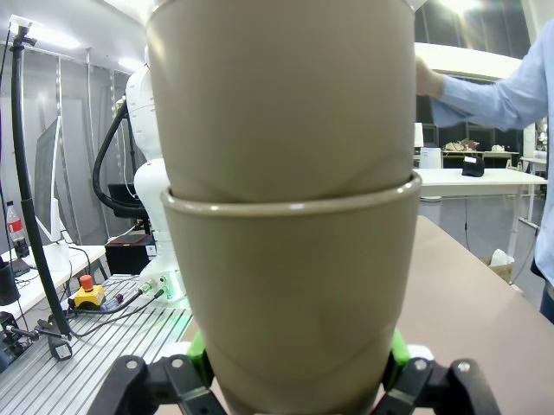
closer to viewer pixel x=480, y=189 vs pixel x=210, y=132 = Pixel x=210, y=132.
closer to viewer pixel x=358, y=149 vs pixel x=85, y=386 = Pixel x=358, y=149.
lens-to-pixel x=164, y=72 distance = 6.2 cm.
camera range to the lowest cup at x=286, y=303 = 7.0 cm.
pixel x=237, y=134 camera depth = 6.0 cm.
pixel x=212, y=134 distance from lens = 6.2 cm.
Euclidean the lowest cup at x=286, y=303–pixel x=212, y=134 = 4.1 cm.
